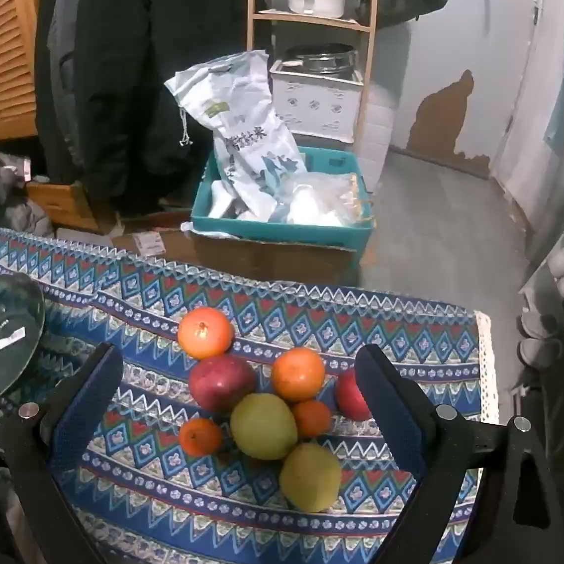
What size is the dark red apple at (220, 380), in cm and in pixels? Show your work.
Actual size ~ 6.0 cm
Edge pixels: (202, 359), (238, 402)
Size in the image = sqrt((238 - 202)**2 + (402 - 359)**2) = 56 px
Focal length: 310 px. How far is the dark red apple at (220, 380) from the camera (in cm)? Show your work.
Distance = focal length * actual size / size in the image = 310 * 6.0 / 56 = 33.2 cm
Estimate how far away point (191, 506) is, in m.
0.25
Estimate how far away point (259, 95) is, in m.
0.58
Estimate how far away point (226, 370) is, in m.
0.31
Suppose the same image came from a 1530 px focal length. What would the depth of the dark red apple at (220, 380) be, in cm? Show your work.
Distance = focal length * actual size / size in the image = 1530 * 6.0 / 56 = 163.9 cm
